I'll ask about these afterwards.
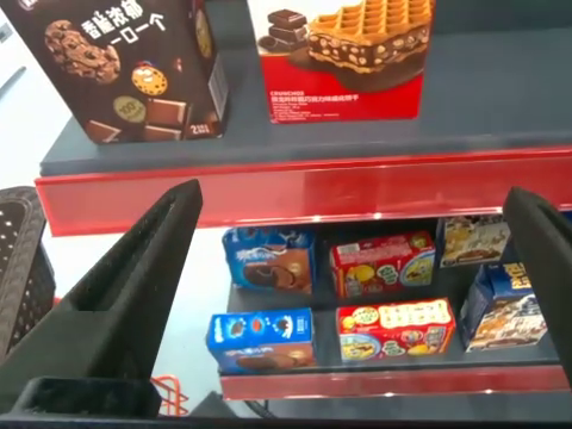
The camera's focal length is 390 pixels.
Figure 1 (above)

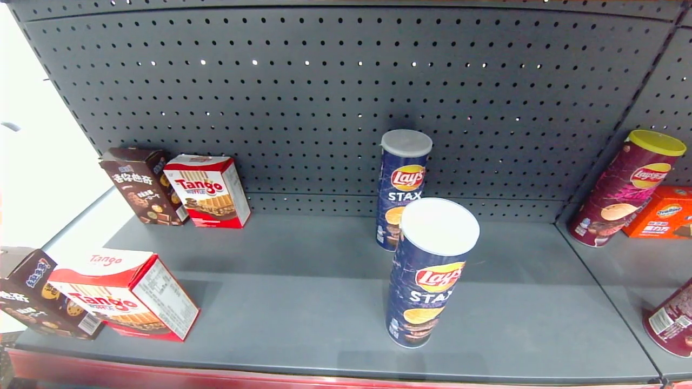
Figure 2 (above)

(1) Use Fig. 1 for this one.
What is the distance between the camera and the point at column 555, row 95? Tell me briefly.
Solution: Maybe 221 mm.
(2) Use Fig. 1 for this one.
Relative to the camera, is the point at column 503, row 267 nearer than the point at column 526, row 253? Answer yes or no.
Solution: no
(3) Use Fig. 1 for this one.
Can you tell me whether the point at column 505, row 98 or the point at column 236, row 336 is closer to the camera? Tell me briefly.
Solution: The point at column 505, row 98 is the nearer one.
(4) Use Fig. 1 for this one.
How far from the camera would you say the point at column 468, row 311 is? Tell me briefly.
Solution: It's roughly 430 mm from the lens.
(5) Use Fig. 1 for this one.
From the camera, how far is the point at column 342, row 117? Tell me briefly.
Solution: I'd estimate 220 mm.
